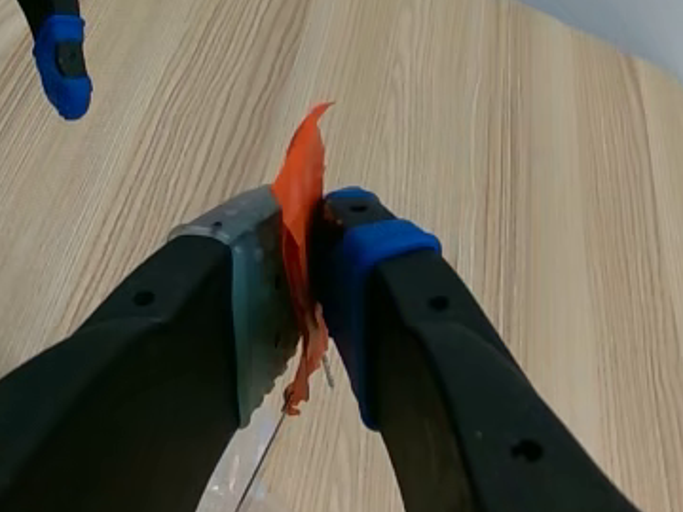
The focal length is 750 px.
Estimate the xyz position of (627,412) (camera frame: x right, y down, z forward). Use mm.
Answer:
(183, 100, 474)

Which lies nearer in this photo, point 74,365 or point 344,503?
point 74,365

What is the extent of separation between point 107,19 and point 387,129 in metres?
0.20

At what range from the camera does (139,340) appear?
0.269 feet

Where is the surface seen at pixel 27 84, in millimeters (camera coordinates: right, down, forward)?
(-186, -103, 444)

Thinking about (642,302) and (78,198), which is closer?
(78,198)

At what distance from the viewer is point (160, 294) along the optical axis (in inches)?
3.59

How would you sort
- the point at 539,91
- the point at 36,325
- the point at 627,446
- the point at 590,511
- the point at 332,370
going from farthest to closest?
the point at 539,91 → the point at 627,446 → the point at 332,370 → the point at 36,325 → the point at 590,511

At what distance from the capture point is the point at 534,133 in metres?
0.58

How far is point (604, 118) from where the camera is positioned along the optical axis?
620 mm

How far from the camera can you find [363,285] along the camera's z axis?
0.10 metres

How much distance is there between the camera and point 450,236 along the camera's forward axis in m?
0.50

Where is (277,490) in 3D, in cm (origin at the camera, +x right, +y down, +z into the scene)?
(-3.1, 11.5, 37.9)

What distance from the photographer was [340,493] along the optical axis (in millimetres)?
390

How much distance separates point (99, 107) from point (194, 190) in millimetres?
78

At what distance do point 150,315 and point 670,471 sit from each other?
1.501 feet

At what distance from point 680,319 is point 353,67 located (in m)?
0.30

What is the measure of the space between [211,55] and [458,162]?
7.44 inches

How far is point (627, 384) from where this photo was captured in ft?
1.59

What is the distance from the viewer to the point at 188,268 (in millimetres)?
97

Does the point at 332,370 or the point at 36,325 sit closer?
the point at 36,325

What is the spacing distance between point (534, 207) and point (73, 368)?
494 millimetres

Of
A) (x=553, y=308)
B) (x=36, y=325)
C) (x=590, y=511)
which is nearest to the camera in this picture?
(x=590, y=511)
